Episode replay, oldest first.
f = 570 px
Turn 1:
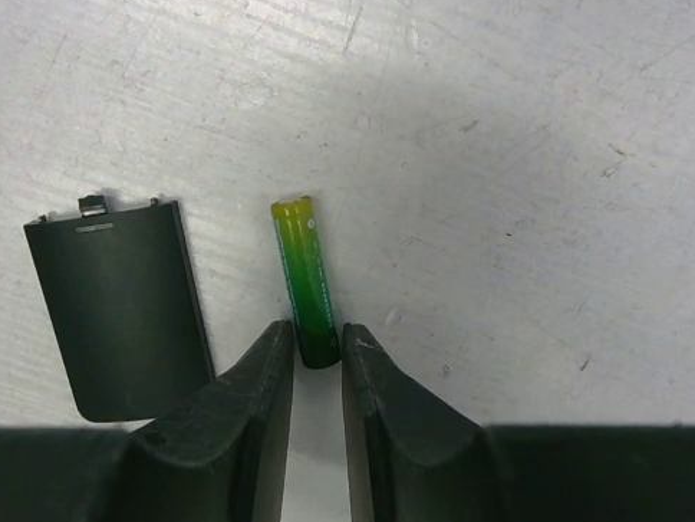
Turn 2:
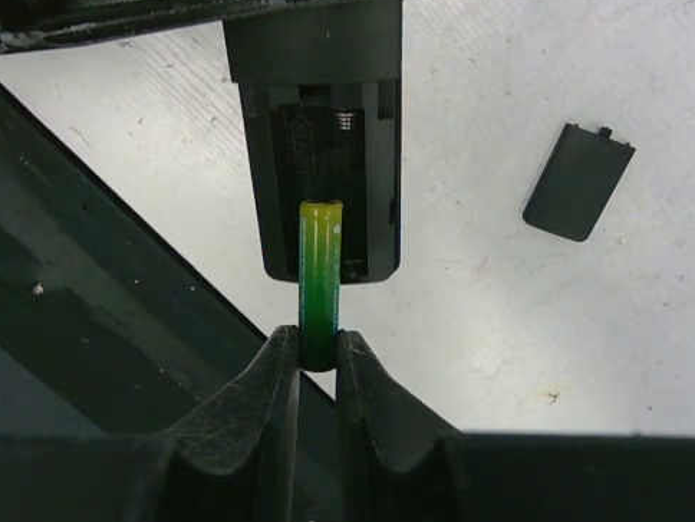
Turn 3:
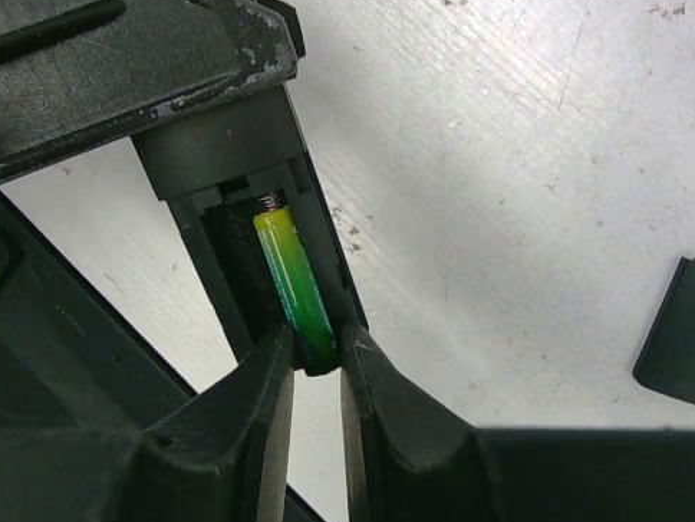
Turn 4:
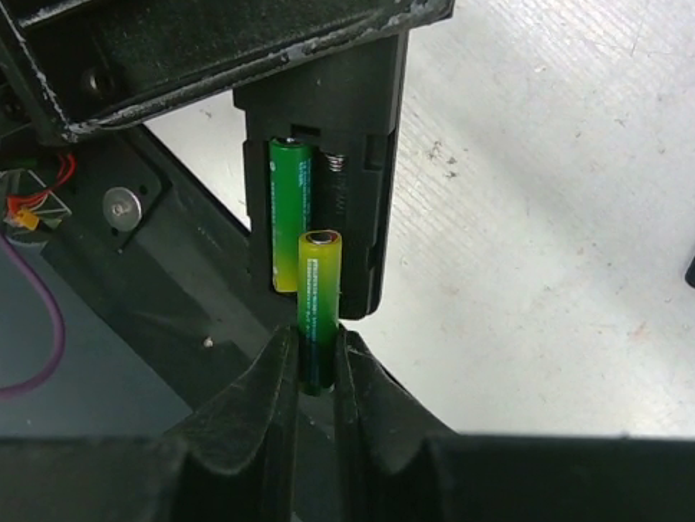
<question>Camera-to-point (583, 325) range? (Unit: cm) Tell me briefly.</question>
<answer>Close to 31.7 centimetres.</answer>
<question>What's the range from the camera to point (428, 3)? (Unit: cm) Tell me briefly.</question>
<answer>Its depth is about 9.7 centimetres.</answer>
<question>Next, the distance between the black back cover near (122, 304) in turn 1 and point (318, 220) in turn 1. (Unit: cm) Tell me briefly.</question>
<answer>Close to 5.4 centimetres.</answer>
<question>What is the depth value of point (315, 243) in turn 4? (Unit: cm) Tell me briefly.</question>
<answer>It's 12.8 centimetres away.</answer>
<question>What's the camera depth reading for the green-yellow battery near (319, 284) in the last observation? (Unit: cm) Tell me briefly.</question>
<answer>13.3 centimetres, roughly.</answer>
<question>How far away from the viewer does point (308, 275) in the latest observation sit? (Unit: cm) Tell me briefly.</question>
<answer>Its depth is about 13.2 centimetres.</answer>
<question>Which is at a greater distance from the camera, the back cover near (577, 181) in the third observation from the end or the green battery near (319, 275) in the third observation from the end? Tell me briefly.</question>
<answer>The back cover is deeper.</answer>
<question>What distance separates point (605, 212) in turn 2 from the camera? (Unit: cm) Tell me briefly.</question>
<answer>That's 31.3 centimetres.</answer>
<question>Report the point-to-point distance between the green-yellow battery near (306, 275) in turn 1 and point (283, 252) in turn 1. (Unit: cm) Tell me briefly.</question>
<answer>Somewhere around 0.8 centimetres.</answer>
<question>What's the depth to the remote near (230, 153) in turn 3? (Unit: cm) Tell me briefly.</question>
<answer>I'd estimate 13.0 centimetres.</answer>
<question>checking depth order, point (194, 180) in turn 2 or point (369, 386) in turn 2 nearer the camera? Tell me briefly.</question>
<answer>Point (369, 386) in turn 2, it seems.</answer>
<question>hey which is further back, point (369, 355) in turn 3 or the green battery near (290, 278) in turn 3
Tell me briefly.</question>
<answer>It would be the green battery near (290, 278) in turn 3.</answer>
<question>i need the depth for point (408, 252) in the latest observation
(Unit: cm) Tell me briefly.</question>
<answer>It's 33.4 centimetres away.</answer>
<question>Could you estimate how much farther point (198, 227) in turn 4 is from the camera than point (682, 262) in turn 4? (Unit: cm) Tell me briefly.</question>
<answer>Approximately 7.5 centimetres.</answer>
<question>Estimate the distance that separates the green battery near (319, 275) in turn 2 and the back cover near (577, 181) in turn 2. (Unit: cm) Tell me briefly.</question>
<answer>Best guess: 21.5 centimetres.</answer>
